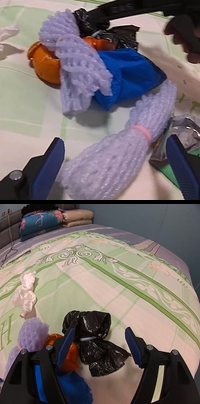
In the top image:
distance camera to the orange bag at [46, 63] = 7 inches
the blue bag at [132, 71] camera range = 7 inches
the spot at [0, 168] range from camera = 5 inches
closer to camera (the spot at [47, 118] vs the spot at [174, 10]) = the spot at [174, 10]
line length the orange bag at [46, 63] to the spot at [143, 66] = 4 inches
